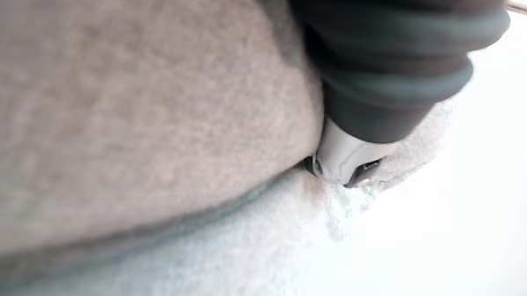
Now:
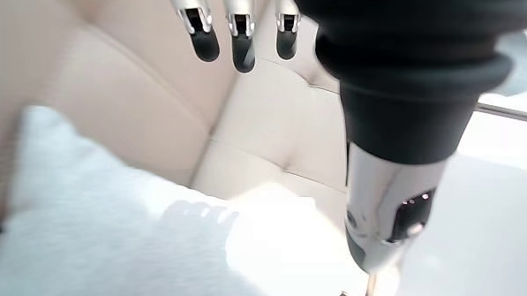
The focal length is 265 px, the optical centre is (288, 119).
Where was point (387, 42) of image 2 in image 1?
on the gripper
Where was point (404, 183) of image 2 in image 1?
on the gripper
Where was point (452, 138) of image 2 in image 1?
on the gripper
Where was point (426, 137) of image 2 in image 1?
on the gripper
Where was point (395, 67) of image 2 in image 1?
on the gripper
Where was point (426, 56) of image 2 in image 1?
on the gripper
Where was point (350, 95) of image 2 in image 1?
on the gripper
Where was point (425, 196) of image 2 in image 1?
on the gripper
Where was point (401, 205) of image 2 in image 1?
on the gripper
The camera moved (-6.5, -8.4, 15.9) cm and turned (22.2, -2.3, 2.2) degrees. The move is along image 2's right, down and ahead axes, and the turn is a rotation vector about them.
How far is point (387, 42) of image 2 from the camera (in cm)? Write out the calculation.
Same point in image 1: it moves with the camera, so can't triangulate
Estimated depth ≈ 6.4 cm
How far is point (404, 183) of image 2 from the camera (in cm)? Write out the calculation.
Same point in image 1: it moves with the camera, so can't triangulate
Estimated depth ≈ 8.0 cm
